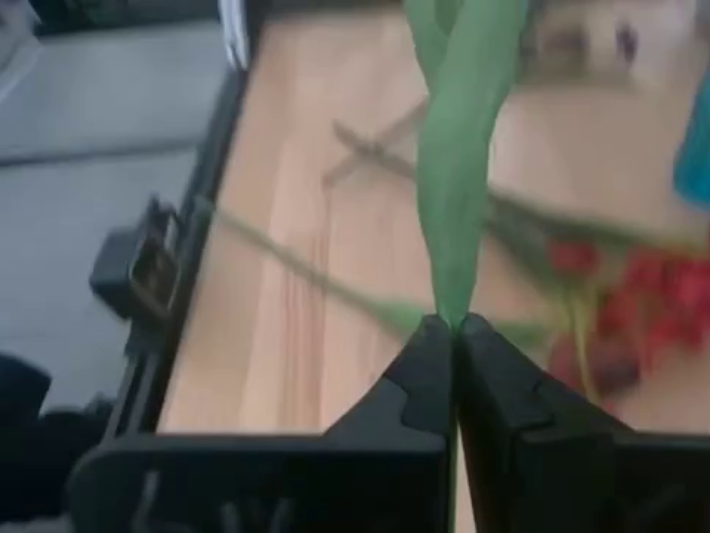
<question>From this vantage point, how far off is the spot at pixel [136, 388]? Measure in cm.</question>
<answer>About 29.9 cm</answer>
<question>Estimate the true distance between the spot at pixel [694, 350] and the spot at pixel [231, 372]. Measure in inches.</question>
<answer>About 10.7 in</answer>
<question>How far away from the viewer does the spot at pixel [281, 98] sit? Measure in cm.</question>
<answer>About 47.8 cm</answer>
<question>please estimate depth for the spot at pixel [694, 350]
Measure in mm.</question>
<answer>About 258 mm</answer>
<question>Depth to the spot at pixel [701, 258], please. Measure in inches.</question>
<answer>About 9.7 in</answer>
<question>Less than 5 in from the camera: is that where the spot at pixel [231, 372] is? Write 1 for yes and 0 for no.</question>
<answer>0</answer>
